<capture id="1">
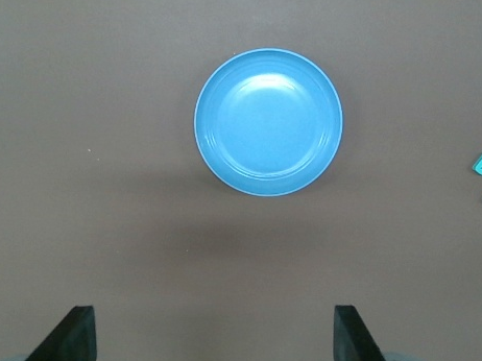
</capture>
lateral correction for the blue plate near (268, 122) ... right 4.7 cm
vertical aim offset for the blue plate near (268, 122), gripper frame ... up 8.2 cm
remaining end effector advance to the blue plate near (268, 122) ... 39.9 cm
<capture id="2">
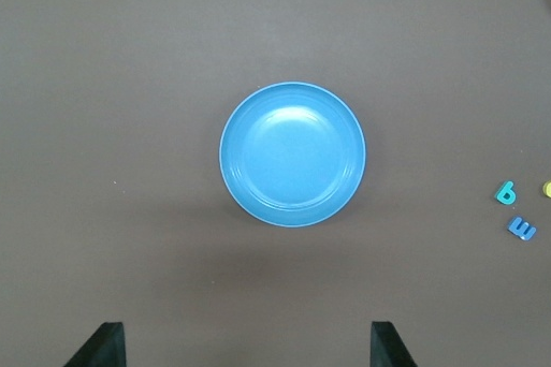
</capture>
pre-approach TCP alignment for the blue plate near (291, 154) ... right 3.3 cm, then up 5.4 cm
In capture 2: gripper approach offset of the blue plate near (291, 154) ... 42.2 cm
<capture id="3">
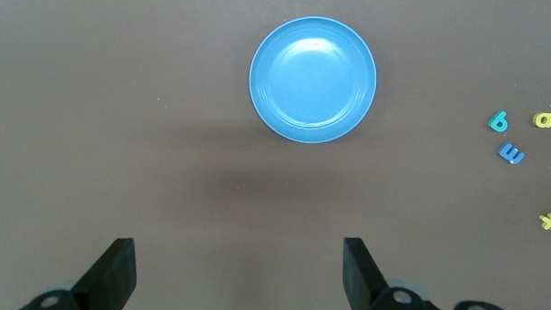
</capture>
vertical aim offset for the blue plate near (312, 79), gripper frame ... up 7.9 cm
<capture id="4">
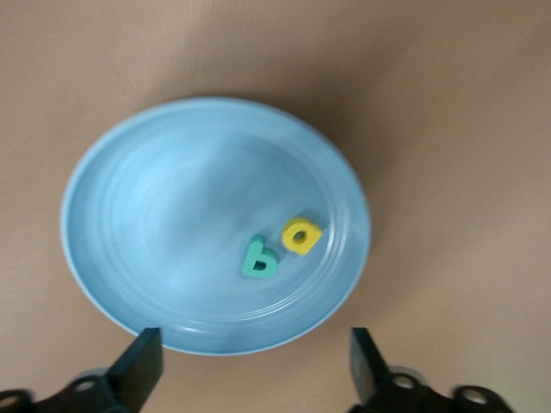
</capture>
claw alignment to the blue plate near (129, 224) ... left 9.0 cm, then up 4.7 cm
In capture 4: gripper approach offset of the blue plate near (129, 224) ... 6.4 cm
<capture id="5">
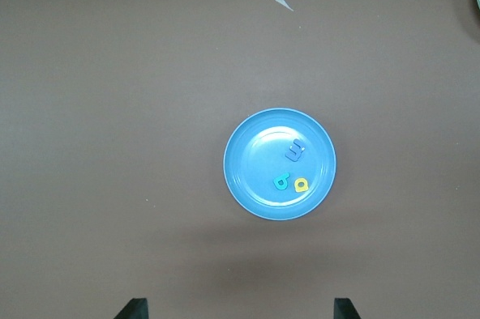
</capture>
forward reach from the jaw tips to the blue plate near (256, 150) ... 41.0 cm
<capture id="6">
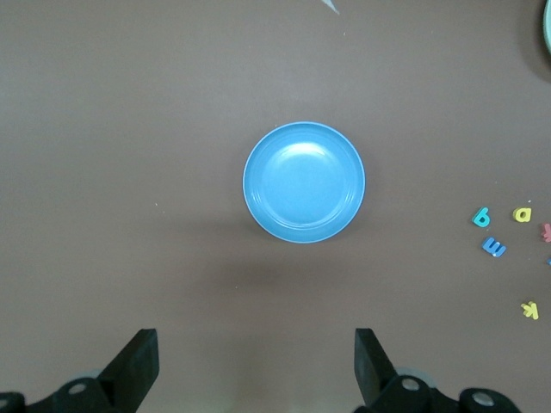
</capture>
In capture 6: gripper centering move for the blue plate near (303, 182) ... right 5.2 cm, then up 7.3 cm
